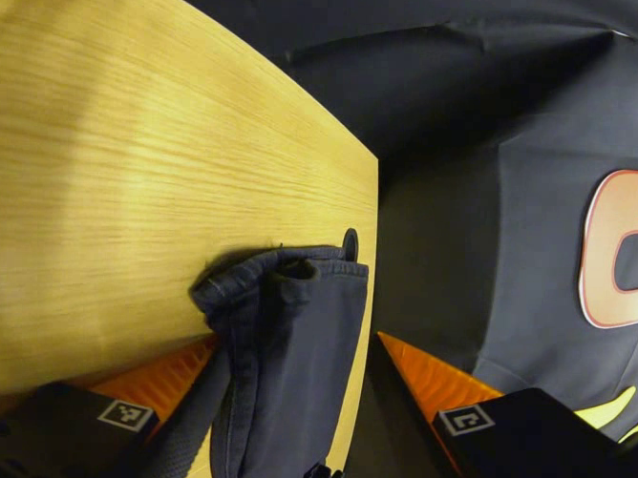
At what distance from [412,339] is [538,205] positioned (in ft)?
0.968

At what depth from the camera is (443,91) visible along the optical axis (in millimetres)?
418

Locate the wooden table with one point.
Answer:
(83, 156)

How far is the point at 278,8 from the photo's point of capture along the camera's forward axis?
1.247 feet

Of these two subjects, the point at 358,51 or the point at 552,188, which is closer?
the point at 552,188

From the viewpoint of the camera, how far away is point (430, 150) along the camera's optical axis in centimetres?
43.2

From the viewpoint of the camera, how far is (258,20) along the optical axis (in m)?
0.397

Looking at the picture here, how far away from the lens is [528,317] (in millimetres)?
358

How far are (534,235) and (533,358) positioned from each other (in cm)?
21.9

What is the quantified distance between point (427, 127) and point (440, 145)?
0.151ft

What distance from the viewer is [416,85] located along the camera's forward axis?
1.435 ft

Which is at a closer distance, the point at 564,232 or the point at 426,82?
the point at 564,232

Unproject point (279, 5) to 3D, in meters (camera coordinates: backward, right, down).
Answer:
(-0.376, -0.066, -0.455)

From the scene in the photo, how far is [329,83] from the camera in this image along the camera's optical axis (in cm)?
49.8

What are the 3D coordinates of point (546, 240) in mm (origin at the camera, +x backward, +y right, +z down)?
(-343, 320, 9)

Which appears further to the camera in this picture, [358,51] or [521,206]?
[358,51]

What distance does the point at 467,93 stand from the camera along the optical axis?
0.399m

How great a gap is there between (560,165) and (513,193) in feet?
0.323
